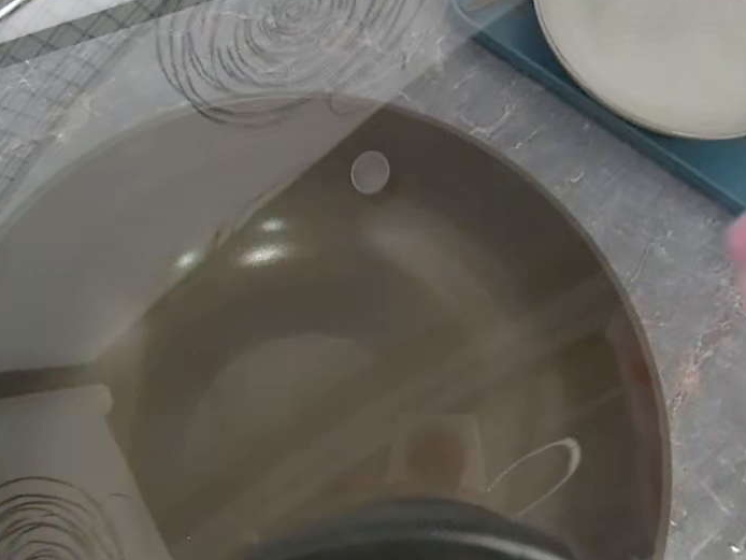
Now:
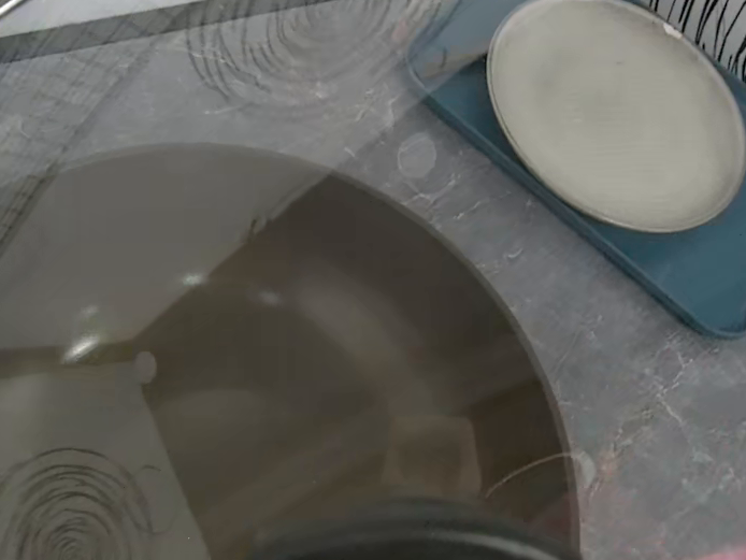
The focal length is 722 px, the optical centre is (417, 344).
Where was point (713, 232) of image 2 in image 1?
out of view
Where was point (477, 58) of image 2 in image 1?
out of view
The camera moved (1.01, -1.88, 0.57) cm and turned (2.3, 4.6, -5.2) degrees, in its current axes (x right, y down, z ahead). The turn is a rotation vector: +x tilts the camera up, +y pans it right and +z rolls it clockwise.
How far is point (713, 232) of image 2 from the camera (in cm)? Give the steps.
Same point in image 1: out of view, so can't triangulate
Depth ≈ 52.7 cm
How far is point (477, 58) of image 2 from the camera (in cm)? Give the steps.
Same point in image 1: out of view, so can't triangulate
Depth ≈ 52.7 cm
